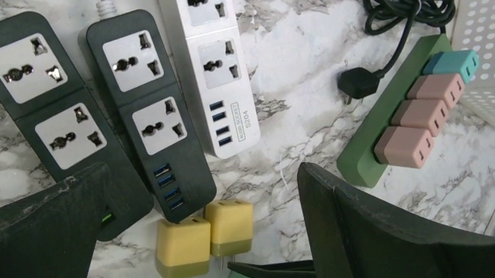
How deep is the teal plug seen at (454, 64) relative to the fingertips, in the gripper's pointing direction?
8.8 inches

Along the approach direction, how far is the green strip seen at (378, 129) past the fingertips?
6.4 inches

how far is the hand from the white strip seen at (208, 42) at the finger tips
5.4 inches

